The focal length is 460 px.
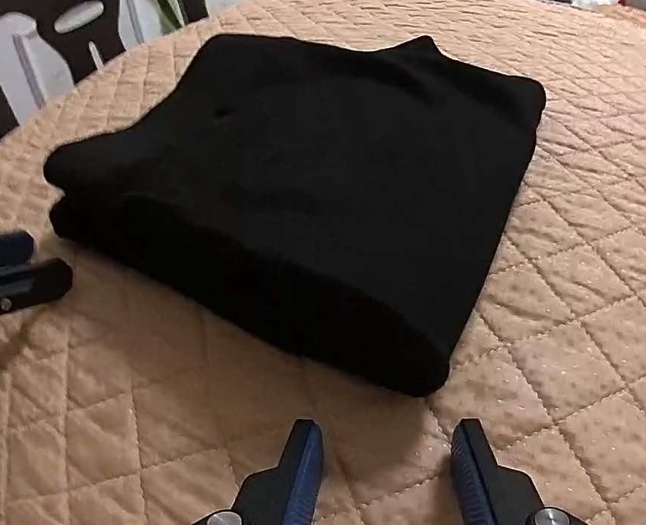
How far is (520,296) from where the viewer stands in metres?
0.149

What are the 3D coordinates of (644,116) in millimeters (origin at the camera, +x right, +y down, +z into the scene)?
(206, -105, 240)

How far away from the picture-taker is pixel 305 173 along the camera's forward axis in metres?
0.169

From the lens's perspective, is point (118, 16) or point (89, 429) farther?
point (118, 16)

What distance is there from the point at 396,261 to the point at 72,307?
13.9cm

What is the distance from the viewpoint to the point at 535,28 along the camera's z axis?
1.254ft

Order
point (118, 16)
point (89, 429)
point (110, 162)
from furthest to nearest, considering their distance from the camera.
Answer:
point (118, 16), point (110, 162), point (89, 429)

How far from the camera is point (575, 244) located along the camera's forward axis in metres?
0.164

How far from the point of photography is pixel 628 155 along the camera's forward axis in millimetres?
206

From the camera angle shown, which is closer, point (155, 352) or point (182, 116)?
point (155, 352)

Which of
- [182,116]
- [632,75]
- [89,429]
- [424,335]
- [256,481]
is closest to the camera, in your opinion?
[256,481]

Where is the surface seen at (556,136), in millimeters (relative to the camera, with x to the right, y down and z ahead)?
(125, -73, 225)

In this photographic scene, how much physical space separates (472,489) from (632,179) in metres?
0.187

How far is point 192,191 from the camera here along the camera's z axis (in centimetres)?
16.4

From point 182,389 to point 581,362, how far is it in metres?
0.128

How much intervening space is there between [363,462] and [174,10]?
183.7 cm

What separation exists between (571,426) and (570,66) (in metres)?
0.306

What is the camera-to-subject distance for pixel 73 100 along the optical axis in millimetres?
389

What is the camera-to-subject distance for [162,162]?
0.622ft

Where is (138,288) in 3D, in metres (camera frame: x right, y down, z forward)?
(-0.076, 0.009, 0.180)

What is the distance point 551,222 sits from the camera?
0.572 ft

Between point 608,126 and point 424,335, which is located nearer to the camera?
point 424,335

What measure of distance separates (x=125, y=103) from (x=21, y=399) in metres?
0.276
